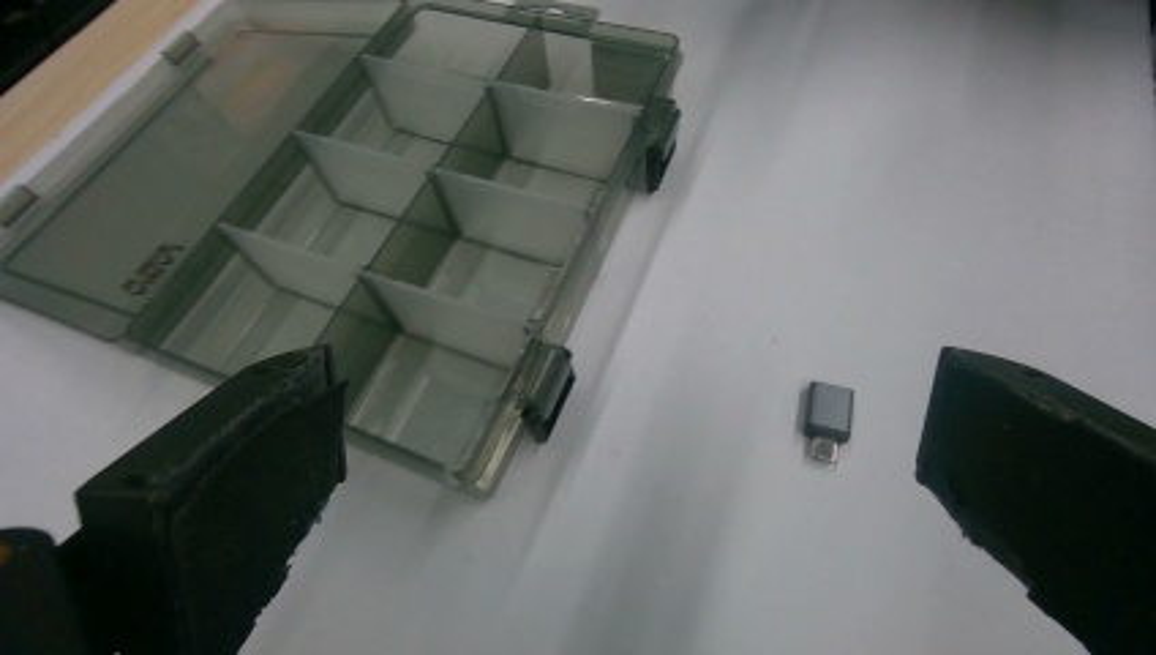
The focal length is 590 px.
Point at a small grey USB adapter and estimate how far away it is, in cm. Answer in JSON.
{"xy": [830, 399], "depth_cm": 20.2}
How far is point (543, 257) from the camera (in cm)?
24.0
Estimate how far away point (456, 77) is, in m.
0.24
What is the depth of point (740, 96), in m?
0.28
